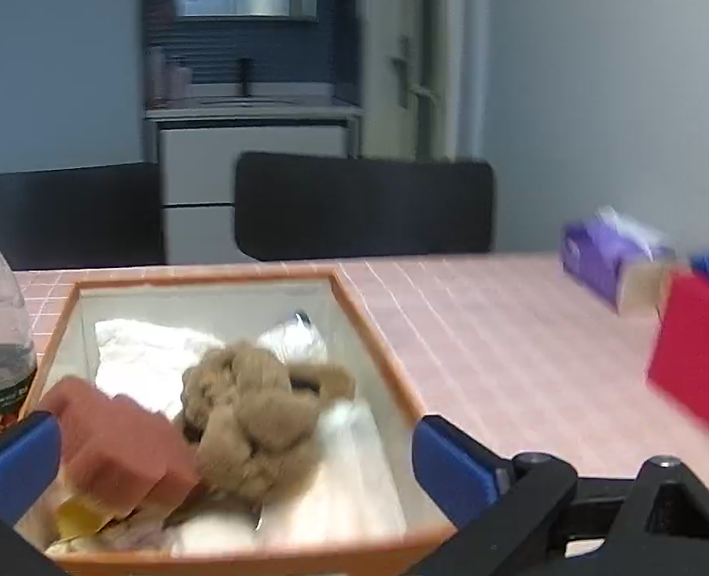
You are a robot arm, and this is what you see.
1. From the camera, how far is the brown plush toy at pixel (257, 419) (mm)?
The estimated depth of the brown plush toy at pixel (257, 419) from the camera is 326 mm.
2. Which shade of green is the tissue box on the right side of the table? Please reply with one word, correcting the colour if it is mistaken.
Purple
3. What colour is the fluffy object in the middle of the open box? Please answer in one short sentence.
The fluffy object is brown.
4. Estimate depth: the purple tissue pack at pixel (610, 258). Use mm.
Relative to the camera, the purple tissue pack at pixel (610, 258) sits at a depth of 761 mm.
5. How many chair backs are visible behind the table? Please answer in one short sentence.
Two chair backs are visible behind the table.
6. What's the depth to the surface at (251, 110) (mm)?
The estimated depth of the surface at (251, 110) from the camera is 2103 mm.
